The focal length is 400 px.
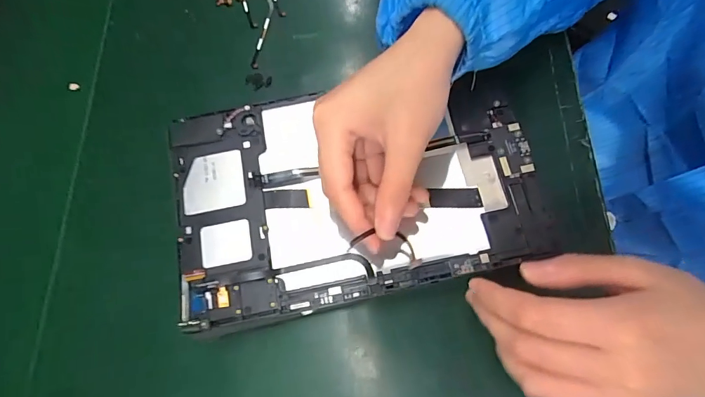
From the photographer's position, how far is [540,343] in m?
0.194

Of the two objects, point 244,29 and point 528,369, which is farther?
point 244,29

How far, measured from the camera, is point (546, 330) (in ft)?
0.625

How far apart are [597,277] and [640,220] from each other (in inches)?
6.20

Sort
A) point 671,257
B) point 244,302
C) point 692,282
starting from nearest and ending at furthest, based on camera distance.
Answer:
point 692,282 < point 244,302 < point 671,257

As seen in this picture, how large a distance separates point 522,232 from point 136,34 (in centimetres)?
36.0

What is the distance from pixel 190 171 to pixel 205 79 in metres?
0.100

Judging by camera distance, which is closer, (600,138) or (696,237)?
(696,237)

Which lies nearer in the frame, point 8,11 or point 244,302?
point 244,302

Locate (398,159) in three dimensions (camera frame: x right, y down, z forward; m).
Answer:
(0.025, -0.021, 0.218)

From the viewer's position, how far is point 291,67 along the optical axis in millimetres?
342

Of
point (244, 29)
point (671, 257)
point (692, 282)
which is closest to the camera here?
point (692, 282)

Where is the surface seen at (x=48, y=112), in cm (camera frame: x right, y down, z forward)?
(-25.9, -7.4, 35.1)

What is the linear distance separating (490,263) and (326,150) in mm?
126

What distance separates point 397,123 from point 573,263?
0.384ft

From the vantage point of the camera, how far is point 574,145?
0.988 ft

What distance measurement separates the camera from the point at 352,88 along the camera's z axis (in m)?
0.216

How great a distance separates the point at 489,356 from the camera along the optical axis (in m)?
0.264

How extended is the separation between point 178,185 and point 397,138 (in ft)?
0.534

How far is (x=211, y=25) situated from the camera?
36.3 cm

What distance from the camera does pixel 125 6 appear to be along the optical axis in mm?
372

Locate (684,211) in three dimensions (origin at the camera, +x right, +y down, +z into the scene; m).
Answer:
(0.230, 0.009, 0.273)

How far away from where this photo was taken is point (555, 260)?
8.24 inches
